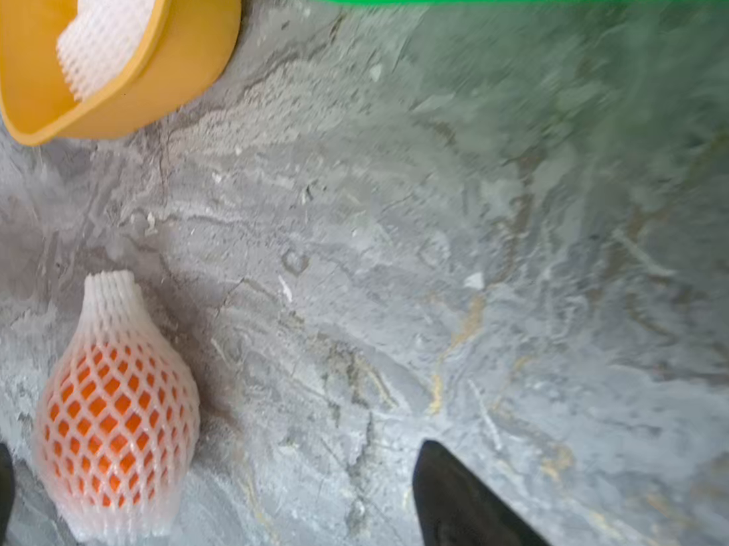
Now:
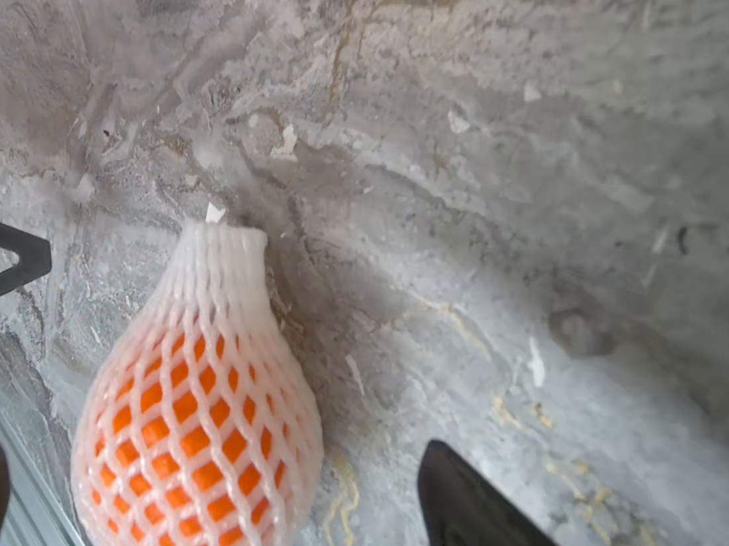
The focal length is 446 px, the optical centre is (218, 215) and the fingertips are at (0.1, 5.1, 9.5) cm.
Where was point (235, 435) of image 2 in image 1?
[123, 397]
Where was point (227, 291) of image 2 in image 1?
[109, 309]
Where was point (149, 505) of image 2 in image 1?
[82, 457]
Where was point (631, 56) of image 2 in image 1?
[264, 119]
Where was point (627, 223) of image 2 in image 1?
[290, 195]
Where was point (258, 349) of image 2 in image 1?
[133, 338]
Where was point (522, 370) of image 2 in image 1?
[282, 296]
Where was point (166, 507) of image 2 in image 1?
[90, 454]
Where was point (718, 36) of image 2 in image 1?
[286, 100]
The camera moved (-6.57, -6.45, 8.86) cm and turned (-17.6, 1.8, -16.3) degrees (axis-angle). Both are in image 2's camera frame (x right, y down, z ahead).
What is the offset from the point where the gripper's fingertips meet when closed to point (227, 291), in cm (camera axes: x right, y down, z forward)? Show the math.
Match in image 1: (109, 309)
Lens distortion: small
Corrected for the turn = (109, 309) rotated by (17.6, -1.8, 16.3) degrees = (92, 136)
Shift in y = 136 − 291 = -155 px
Pixels from centre = 136 − 215 = -79 px
Depth = (focal length × move down − pixels from centre × move ahead) / shift = (446 × (-6.45) − (-79) × 8.86) / (-155) = (-2876.7 − (-699.94)) / (-155) = -2176.76 / (-155) = 14.0 cm
Right of the camera ≈ 0.3 cm
Down from the camera ≈ 2.2 cm
Offset = (right, down, depth) − fingertips = (0.3, 2.2, 14.0) − (0.1, 5.1, 9.5) = (0.2, -2.9, 4.5) cm
Between the fingers? no
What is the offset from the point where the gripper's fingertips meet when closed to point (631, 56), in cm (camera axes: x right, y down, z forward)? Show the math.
Match in image 1: (264, 119)
Lens distortion: small
Corrected for the turn = (264, 119) rotated by (17.6, -1.8, 16.3) degrees = (303, -19)
Shift in x = 303 − 631 = -328 px
Pixels from centre = 303 − 218 = 85 px
Depth = (focal length × move right − pixels from centre × move ahead) / shift = (446 × (-6.57) − 85 × 8.86) / (-328) = (-2930.22 − 753.1) / (-328) = -3683.32 / (-328) = 11.2 cm
Right of the camera ≈ 10.4 cm
Down from the camera ≈ -3.7 cm
Offset = (right, down, depth) − fingertips = (10.4, -3.7, 11.2) − (0.1, 5.1, 9.5) = (10.3, -8.8, 1.7) cm
Between the fingers? no
